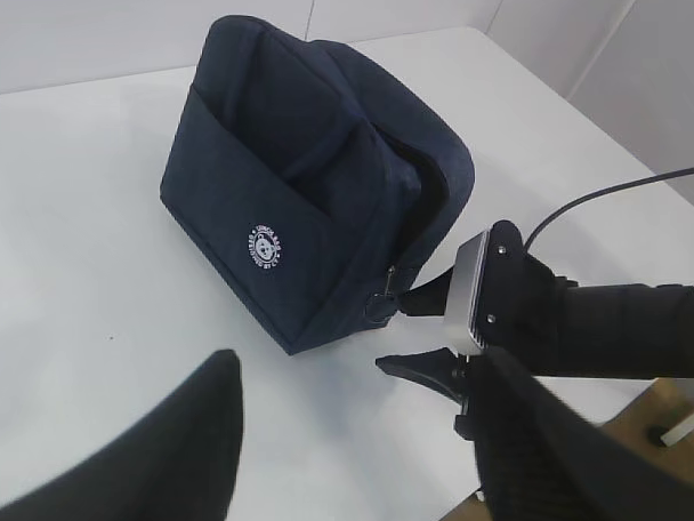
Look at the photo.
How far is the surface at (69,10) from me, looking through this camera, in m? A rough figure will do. 0.55 m
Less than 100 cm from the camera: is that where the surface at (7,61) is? yes
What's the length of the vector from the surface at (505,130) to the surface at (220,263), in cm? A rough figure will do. 46 cm
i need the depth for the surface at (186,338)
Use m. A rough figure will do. 0.46 m
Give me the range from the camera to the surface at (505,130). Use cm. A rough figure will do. 76 cm
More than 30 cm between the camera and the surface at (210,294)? yes
